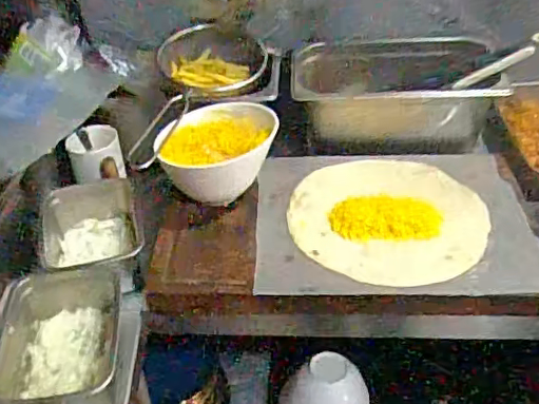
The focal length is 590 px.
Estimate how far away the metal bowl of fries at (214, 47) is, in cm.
95.8
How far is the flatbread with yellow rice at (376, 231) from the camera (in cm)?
80.3
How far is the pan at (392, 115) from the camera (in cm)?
97.6
